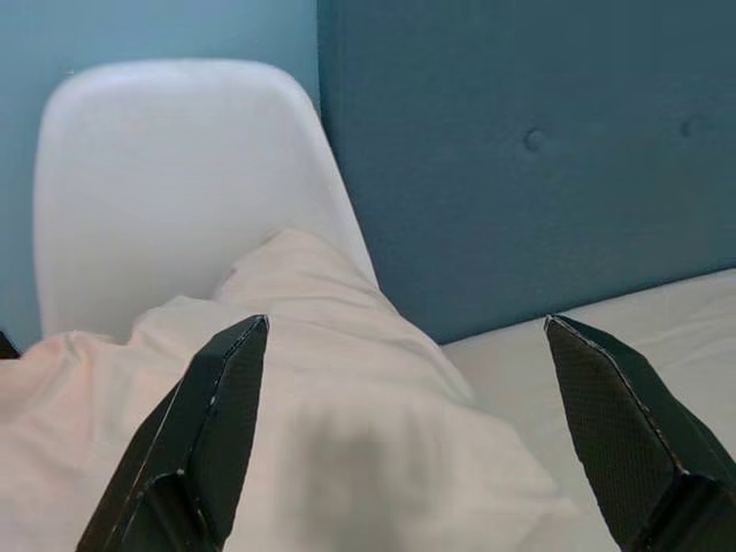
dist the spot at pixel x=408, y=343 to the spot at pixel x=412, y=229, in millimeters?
Roughly 174 millimeters.

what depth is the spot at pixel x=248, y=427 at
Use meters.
0.096 meters from the camera.

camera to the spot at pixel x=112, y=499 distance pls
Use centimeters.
Roughly 6.4 centimeters.

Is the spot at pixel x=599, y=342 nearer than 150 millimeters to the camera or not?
yep

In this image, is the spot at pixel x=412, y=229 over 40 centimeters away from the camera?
yep

